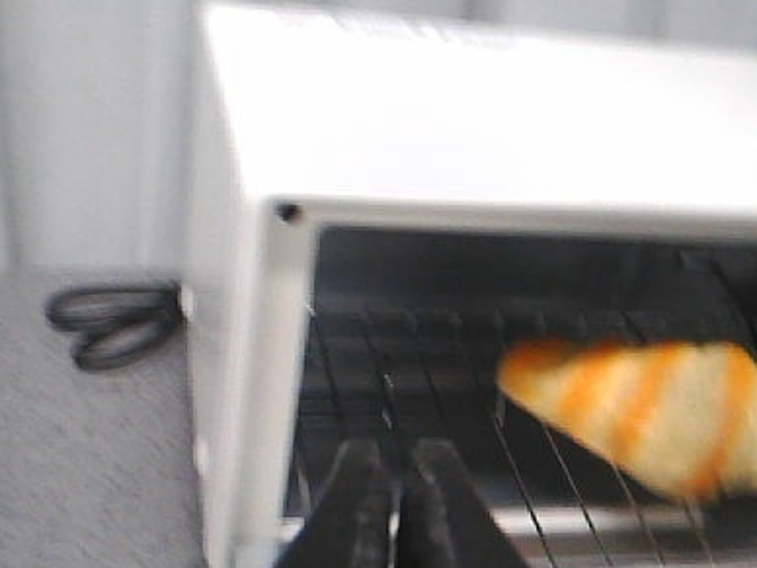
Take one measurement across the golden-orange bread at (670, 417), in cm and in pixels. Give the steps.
Real size ≈ 6.3 cm
Opposite edges: (669, 494), (672, 342)
Apparent size = sqrt((672 - 669)^2 + (494 - 342)^2) = 152 px
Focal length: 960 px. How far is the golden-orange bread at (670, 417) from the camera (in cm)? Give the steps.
Depth = focal length * real size / apparent size = 960 * 6.3 / 152 = 39.8 cm
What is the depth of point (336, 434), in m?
0.466
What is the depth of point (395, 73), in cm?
42.7
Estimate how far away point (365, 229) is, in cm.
32.8
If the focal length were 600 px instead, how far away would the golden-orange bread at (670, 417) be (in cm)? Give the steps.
Depth = focal length * real size / apparent size = 600 * 6.3 / 152 = 24.9 cm
